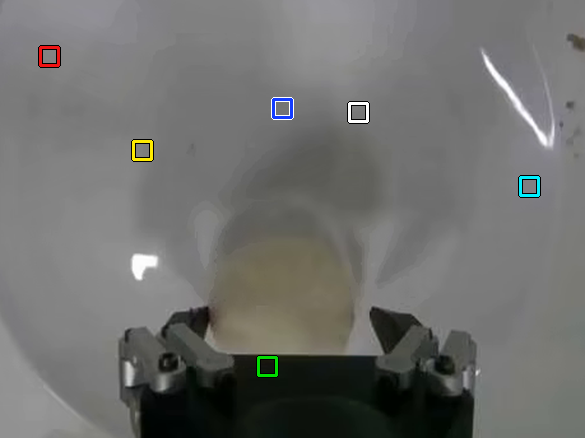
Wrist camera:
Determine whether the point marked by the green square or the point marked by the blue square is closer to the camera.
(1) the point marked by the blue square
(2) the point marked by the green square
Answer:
(2) the point marked by the green square
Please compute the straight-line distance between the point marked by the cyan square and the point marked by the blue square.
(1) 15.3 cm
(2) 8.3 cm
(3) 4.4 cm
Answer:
(1) 15.3 cm
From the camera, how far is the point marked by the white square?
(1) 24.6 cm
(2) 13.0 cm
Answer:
(1) 24.6 cm
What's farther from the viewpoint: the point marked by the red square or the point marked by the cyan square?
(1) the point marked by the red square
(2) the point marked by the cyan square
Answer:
(2) the point marked by the cyan square
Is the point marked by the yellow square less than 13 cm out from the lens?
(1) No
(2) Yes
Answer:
(1) No
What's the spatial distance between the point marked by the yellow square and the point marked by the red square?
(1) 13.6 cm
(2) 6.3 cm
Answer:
(2) 6.3 cm
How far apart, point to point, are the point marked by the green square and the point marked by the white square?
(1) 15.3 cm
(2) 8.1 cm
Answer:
(1) 15.3 cm
